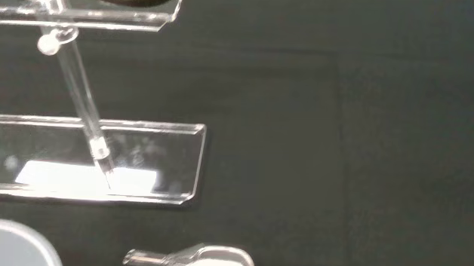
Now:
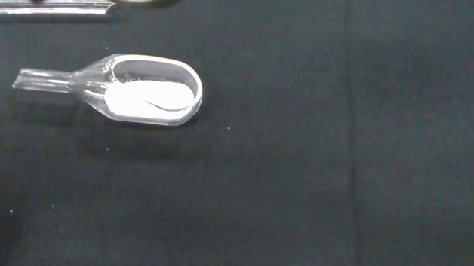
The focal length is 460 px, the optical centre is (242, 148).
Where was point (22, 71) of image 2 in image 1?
[129, 251]
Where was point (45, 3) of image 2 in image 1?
[141, 195]
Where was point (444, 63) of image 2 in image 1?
[413, 255]
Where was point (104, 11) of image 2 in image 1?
[180, 202]
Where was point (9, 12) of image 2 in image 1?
[114, 199]
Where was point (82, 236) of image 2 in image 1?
out of view
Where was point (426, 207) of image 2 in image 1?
out of view
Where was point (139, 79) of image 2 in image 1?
[210, 258]
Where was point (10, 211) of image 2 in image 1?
out of view
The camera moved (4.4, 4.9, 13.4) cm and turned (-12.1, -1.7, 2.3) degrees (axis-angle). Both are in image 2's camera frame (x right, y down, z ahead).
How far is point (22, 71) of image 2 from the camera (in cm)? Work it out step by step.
Match in image 1: (129, 251)
Lens distortion: small
Without the rotation = (129, 251) rotated by (12.1, 1.7, -2.3) degrees = (148, 156)
Shift in x = 148 - 22 = 126 px
Pixels from centre = 148 - 242 = -94 px
Depth = (focal length * move right - pixels from centre * move ahead) / shift = (460 * 4.4 - (-94) * 13.4) / 126 = (2024 - (-1259.6)) / 126 = 3283.6 / 126 = 26.1 cm
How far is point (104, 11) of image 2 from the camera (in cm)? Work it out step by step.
Match in image 1: (180, 202)
Lens distortion: small
Without the rotation = (180, 202) rotated by (12.1, 1.7, -2.3) degrees = (194, 107)
Shift in y = 107 - 11 = 96 px
Pixels from centre = 107 - 148 = -41 px
Depth = (focal length * move down - pixels from centre * move ahead) / shift = (460 * 4.9 - (-41) * 13.4) / 96 = (2254 - (-549.4)) / 96 = 2803.4 / 96 = 29.2 cm
